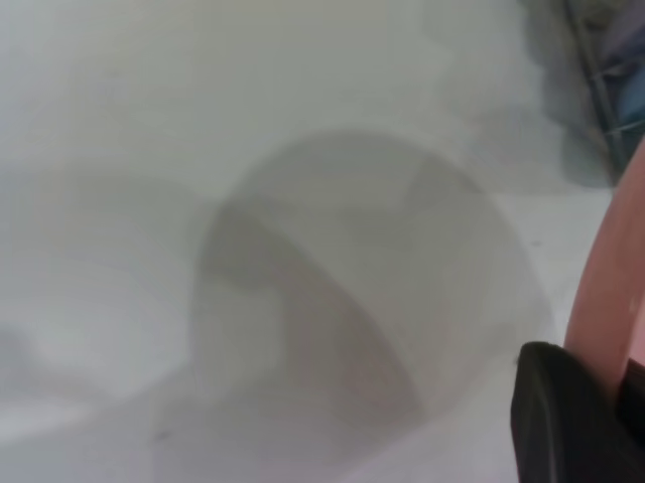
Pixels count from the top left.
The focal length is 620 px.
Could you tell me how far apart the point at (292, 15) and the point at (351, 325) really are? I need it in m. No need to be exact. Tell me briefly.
Looks like 0.13m.
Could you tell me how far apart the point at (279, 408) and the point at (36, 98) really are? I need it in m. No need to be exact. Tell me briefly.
Looks like 0.13m.
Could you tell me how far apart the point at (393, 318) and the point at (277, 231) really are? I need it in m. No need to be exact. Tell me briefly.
Looks like 0.06m.
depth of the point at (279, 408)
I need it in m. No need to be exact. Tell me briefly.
The depth is 0.22m.
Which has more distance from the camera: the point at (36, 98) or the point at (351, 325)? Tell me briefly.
I'd go with the point at (351, 325).
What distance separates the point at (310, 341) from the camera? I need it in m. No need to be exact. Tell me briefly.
Roughly 0.23m from the viewpoint.
